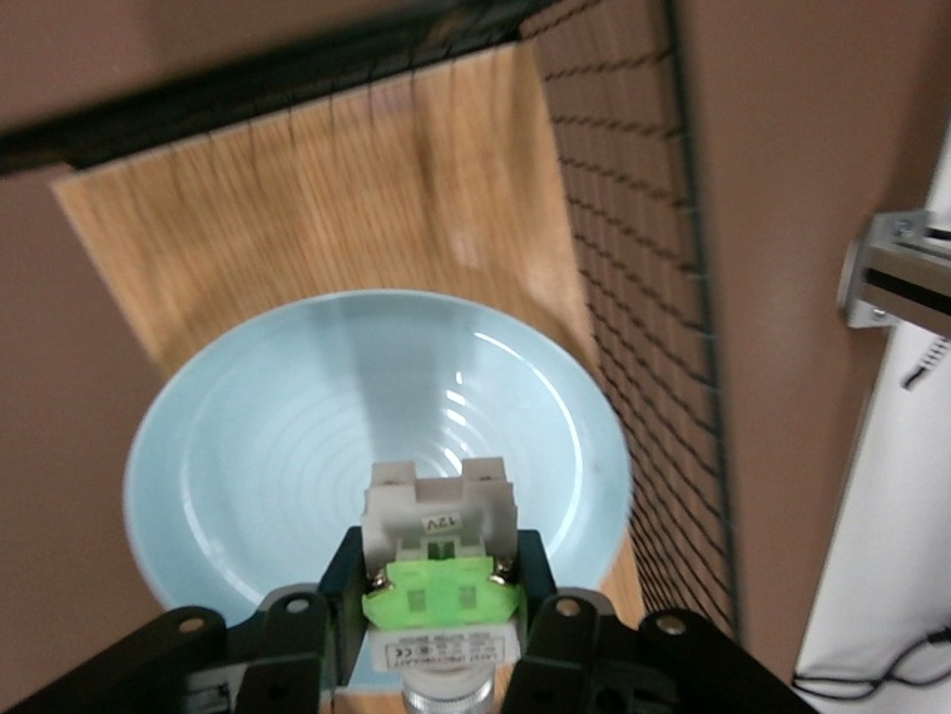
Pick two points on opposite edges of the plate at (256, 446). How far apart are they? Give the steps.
Physical span ≈ 17.1 cm
Edge pixels: (127, 474), (619, 424)
Span in pixels = sqrt((619 - 127)^2 + (474 - 424)^2) = 495 px
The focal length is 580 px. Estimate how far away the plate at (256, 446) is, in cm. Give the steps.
Distance from the camera = focal length * physical span / span in pixels = 580 * 17.1 / 495 = 20.0 cm
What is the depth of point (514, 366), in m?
0.209
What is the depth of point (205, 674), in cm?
10.4
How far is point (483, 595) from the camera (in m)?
0.140
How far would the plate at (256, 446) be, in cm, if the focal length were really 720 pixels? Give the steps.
Distance from the camera = focal length * physical span / span in pixels = 720 * 17.1 / 495 = 24.9 cm
